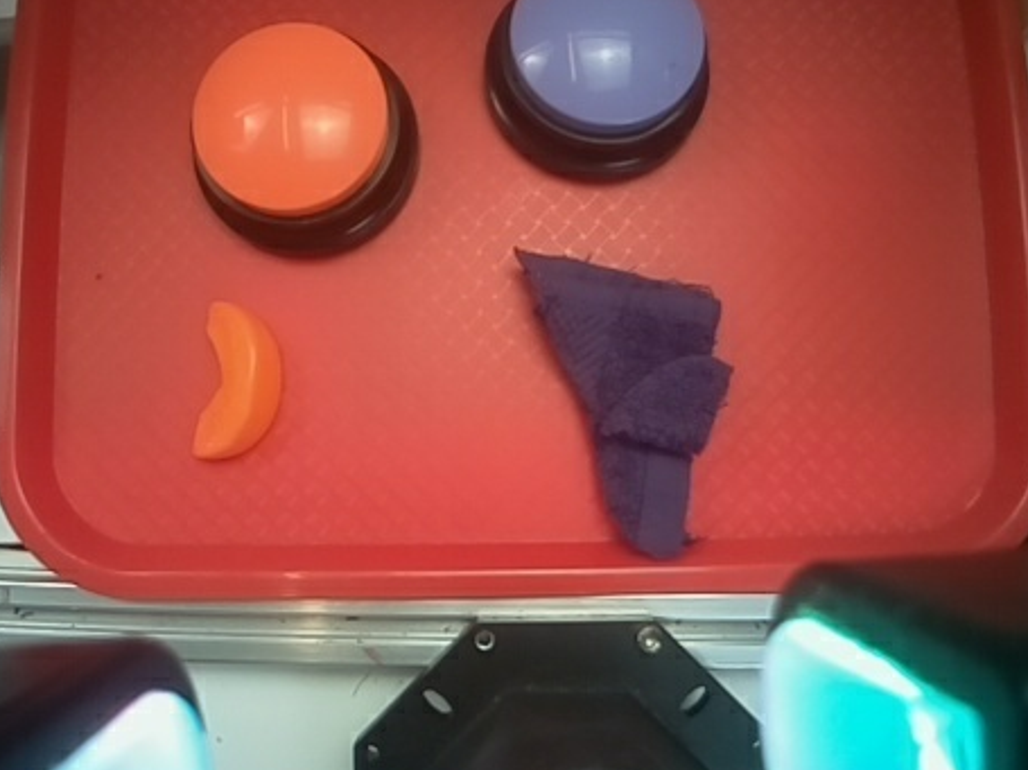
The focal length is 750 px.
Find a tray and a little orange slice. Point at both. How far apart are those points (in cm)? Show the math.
Tray: pixel (870, 204), depth ≈ 29.4 cm
Little orange slice: pixel (233, 380), depth ≈ 27.4 cm
Offset across the image ≈ 25.8 cm
Depth offset = 29.4 - 27.4 = 2.0 cm
Total distance = √(offset across the image² + depth offset²) = √(25.8² + 2.0²) = 25.9 cm
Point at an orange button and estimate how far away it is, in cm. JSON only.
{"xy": [294, 118], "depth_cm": 25.7}
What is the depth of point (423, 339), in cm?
28.8
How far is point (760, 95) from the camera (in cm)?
29.6
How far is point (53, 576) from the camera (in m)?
0.283
